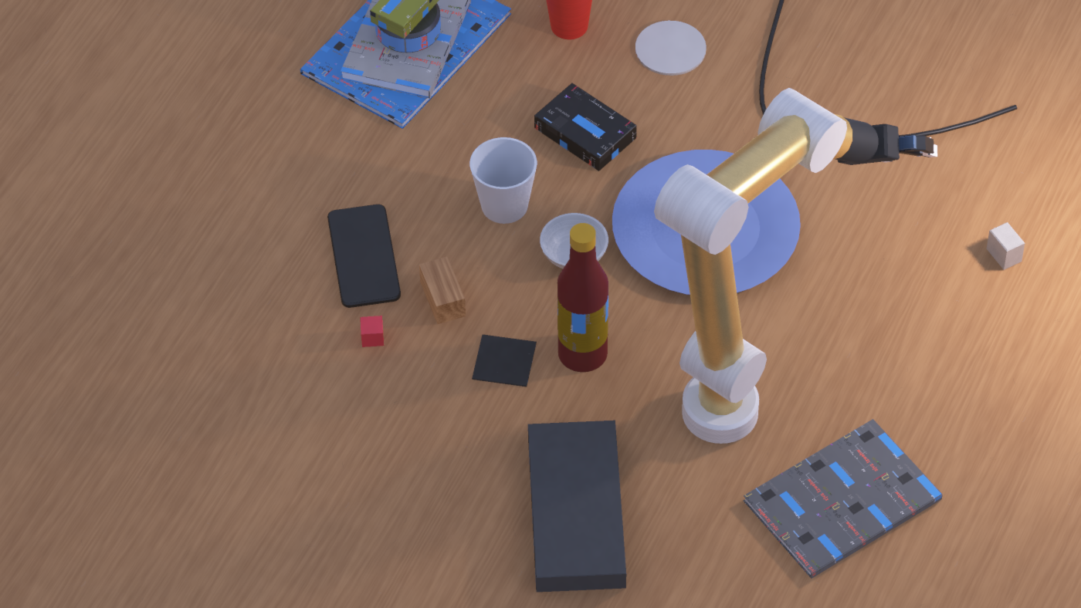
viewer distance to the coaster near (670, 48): 4.19 m.
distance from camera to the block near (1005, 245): 3.94 m.
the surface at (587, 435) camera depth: 3.78 m.
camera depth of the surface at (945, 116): 4.12 m.
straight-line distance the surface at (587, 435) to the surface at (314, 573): 0.36 m.
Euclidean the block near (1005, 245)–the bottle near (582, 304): 0.55 m.
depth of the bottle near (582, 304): 3.77 m.
